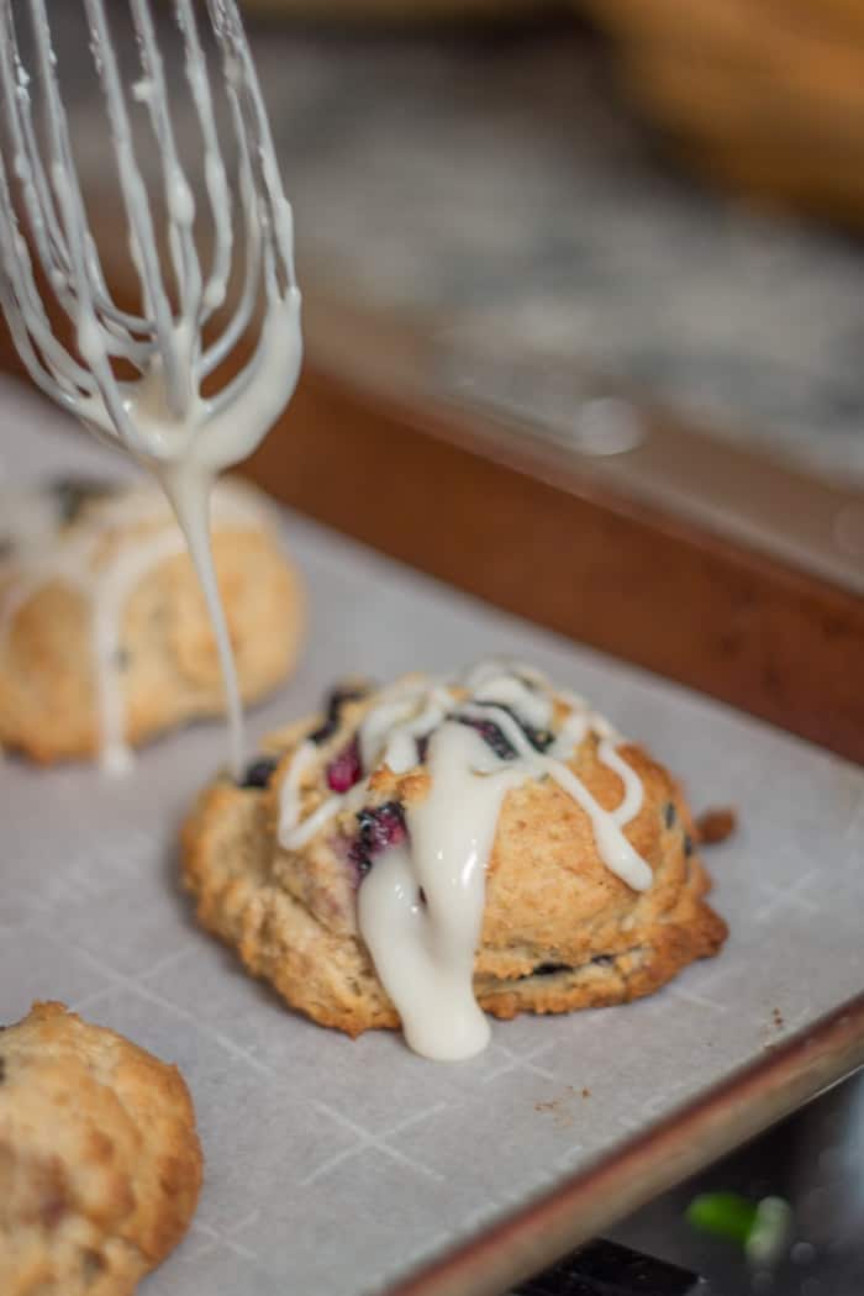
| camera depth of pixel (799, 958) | 0.41m |
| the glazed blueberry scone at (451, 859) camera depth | 0.39m |
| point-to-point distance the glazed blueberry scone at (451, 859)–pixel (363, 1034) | 0.03m |
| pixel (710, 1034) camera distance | 0.40m |
